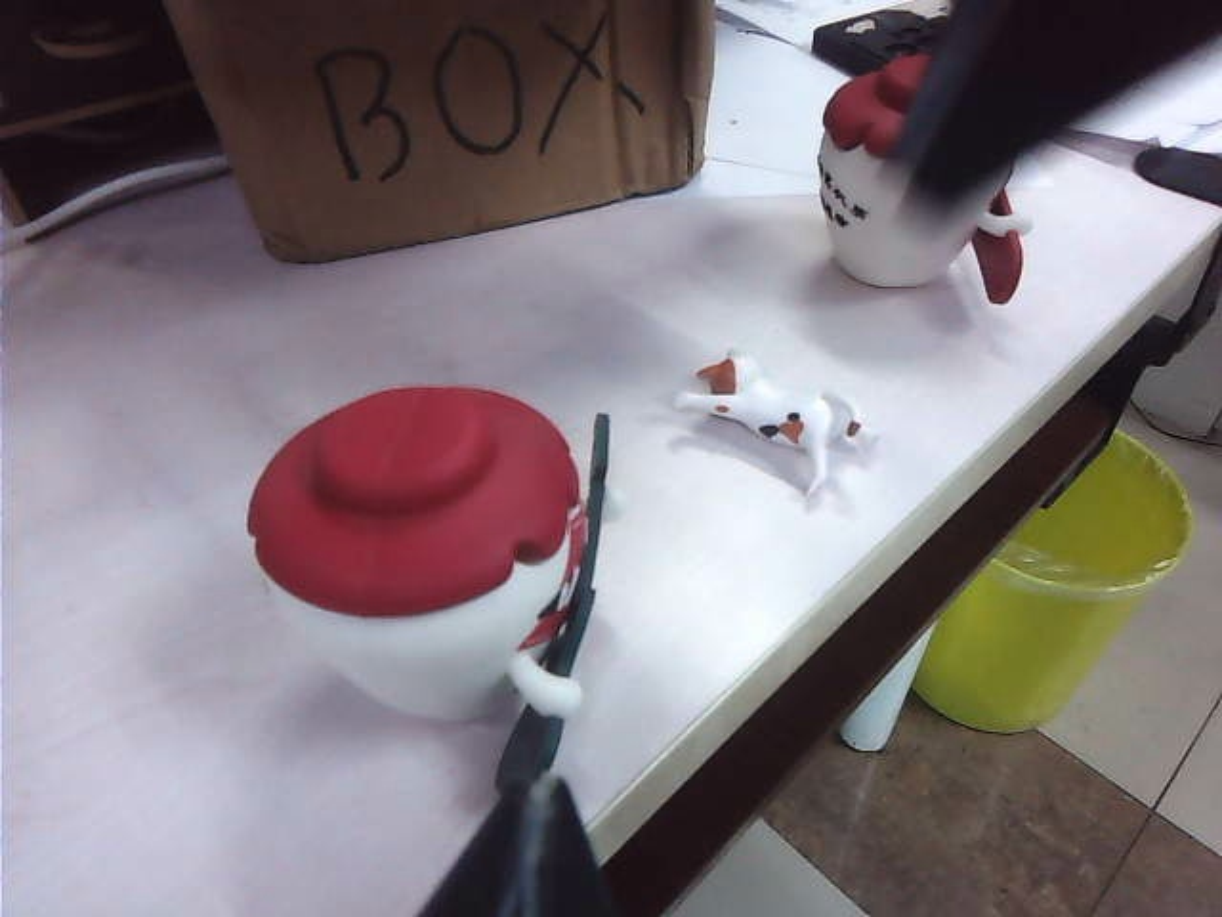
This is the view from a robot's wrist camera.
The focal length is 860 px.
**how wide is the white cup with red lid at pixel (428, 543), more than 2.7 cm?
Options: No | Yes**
Yes

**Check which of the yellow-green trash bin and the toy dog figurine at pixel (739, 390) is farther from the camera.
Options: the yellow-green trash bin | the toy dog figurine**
the yellow-green trash bin

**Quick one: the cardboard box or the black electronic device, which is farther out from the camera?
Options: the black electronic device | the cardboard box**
the black electronic device

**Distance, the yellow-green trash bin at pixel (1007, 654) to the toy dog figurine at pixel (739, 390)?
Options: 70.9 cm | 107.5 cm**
70.9 cm

